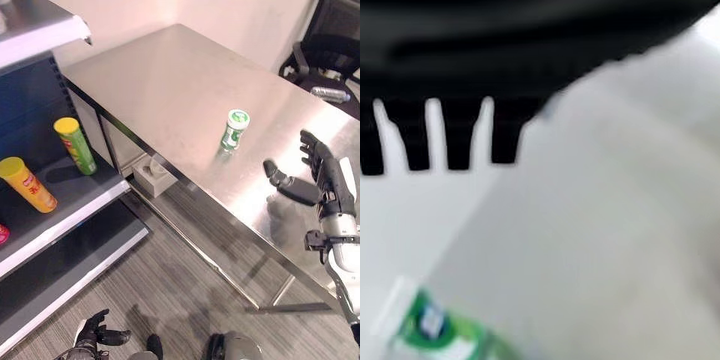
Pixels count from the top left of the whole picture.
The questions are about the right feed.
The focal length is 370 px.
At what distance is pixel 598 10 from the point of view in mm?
56

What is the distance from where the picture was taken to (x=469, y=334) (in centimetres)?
28.2

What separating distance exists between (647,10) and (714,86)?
0.165m

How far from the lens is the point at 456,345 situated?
27.2cm

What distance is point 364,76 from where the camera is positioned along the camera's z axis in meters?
0.063

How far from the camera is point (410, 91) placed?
7.3 centimetres

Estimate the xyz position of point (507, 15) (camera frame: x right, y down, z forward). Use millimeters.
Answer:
(-5, -23, 53)

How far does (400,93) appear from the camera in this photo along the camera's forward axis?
0.241 feet

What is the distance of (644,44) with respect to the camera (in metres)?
0.067

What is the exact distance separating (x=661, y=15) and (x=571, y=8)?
0.015 meters

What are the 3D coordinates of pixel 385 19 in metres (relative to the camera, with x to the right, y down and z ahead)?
(-0.021, -0.023, 0.049)

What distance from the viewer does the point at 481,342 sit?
0.950 feet

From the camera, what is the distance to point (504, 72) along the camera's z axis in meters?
0.068

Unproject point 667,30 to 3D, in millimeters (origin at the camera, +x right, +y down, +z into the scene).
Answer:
(19, -23, 64)
